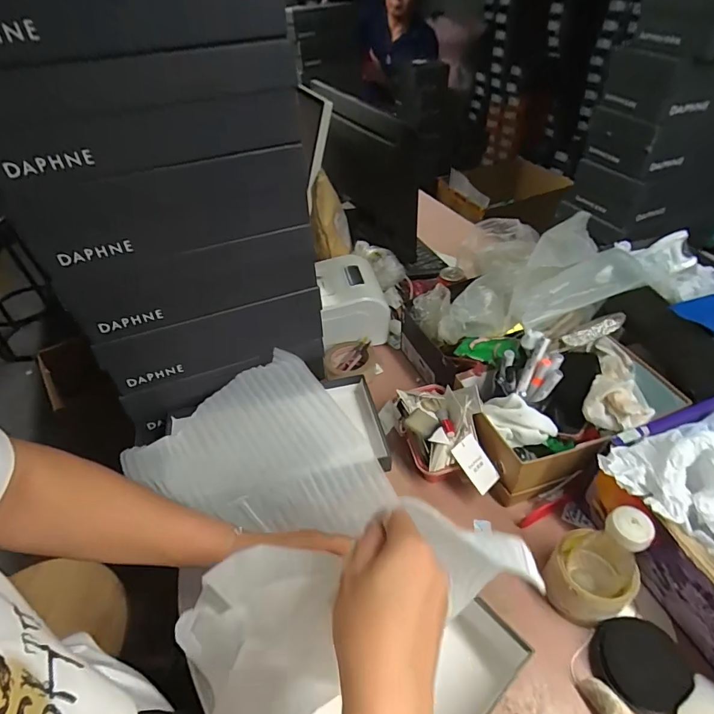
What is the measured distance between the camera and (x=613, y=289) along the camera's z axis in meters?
0.689

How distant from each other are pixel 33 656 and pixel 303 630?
6.68 inches

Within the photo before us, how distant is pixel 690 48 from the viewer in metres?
0.671

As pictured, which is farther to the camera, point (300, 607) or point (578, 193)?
point (578, 193)

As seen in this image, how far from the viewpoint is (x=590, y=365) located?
2.560 feet

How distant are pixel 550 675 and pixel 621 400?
35.4cm

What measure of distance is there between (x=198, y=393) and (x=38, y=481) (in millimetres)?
289

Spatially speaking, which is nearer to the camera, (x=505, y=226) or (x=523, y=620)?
(x=523, y=620)

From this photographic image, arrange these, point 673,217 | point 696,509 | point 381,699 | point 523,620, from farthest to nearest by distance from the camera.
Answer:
point 673,217, point 523,620, point 696,509, point 381,699

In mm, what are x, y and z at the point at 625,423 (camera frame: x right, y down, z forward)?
(358, 89, 583)

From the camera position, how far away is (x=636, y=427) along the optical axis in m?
0.573

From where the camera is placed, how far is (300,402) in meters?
0.578

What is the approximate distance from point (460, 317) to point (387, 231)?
469mm

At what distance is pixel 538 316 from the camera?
68.3cm

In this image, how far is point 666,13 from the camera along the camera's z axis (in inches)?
29.25

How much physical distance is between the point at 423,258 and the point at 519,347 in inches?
19.08

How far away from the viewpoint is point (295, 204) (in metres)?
0.528

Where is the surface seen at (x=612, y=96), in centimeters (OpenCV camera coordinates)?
(47.7, -48.6, 81.5)

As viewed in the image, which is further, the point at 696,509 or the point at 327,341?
the point at 327,341

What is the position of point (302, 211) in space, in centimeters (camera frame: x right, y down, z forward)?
(-6.7, -17.9, 53.6)

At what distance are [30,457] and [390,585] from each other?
12.18 inches

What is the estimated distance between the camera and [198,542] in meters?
0.405

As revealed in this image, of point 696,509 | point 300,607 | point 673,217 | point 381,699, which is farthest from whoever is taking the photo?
point 673,217
